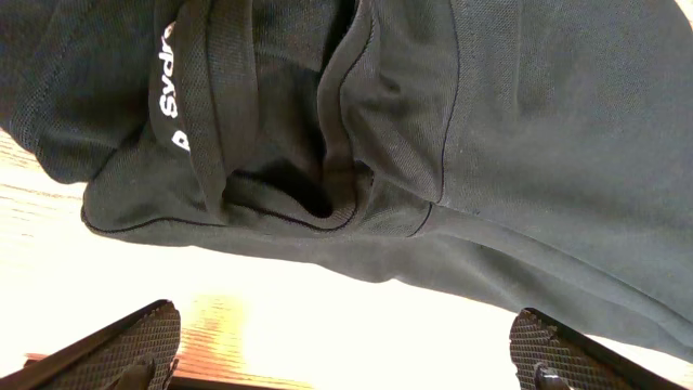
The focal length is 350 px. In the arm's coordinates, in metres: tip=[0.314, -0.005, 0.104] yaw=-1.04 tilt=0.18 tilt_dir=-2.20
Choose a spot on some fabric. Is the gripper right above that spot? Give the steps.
Fabric: pixel (434, 144)
Spot straight below the gripper: (331, 135)
Error right in the image ≈ 0.058 m
Error up in the image ≈ -0.008 m
Image right, in the arm's axes = (cos(yaw), sin(yaw)) = (cos(-1.04), sin(-1.04)) = (0.506, -0.862)
Image up, in the arm's axes = (-sin(yaw), cos(yaw)) = (0.862, 0.506)
Move = error right × image right + error up × image up = 0.058 × (0.506, -0.862) + (-0.008) × (0.862, 0.506) = (0.022, -0.054) m
New position = tip + move = (0.314, -0.005) + (0.022, -0.054) = (0.336, -0.059) m
Distance to move = √(0.022² + (-0.054)²) = 0.058 m
Lined up (within 0.02 m)? 0.058 ≥ 0.02, so no
